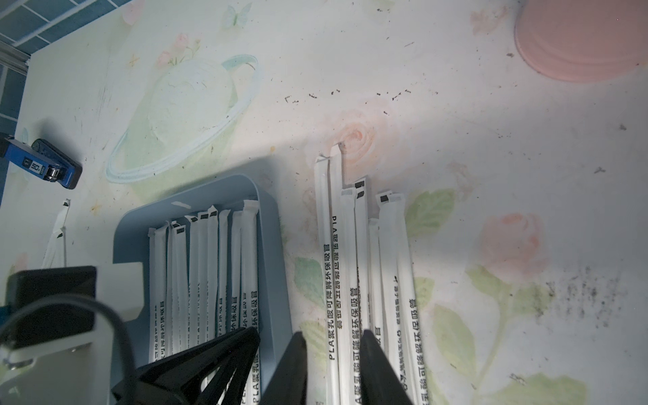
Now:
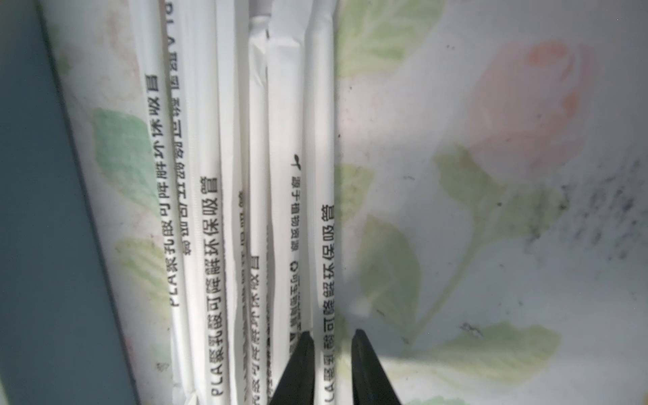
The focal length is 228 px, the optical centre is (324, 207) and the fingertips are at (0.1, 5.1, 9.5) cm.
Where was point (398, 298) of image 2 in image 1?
[462, 355]
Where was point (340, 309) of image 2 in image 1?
[428, 363]
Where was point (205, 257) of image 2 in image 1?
[352, 328]
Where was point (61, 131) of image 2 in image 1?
[280, 268]
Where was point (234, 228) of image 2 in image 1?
[366, 313]
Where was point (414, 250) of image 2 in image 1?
[466, 324]
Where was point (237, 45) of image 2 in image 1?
[365, 231]
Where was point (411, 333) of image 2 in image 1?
[476, 381]
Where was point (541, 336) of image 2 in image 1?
[571, 384]
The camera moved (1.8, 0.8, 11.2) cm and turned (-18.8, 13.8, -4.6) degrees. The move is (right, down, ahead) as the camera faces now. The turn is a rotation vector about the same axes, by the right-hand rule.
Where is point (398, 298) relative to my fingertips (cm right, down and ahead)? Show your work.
In image 1: (462, 355)
Lens distortion: small, but non-square pixels can throw off triangulation
Estimated depth ≈ 9.9 cm
Right of the camera ≈ 3.2 cm
Down from the camera ≈ 3.7 cm
Offset = (right, down, depth) − fingertips = (3.2, 3.7, 9.9) − (0.1, 5.1, 9.5) = (3.1, -1.4, 0.4) cm
Would the fingertips close on that exact spot? maybe
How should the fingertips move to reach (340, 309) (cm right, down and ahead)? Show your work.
In image 1: (428, 363)
Lens distortion: small, but non-square pixels can throw off triangulation
Estimated depth ≈ 10.2 cm
Right of the camera ≈ 0.7 cm
Down from the camera ≈ 4.3 cm
Offset = (right, down, depth) − fingertips = (0.7, 4.3, 10.2) − (0.1, 5.1, 9.5) = (0.6, -0.8, 0.7) cm
Would the fingertips close on that exact spot? maybe
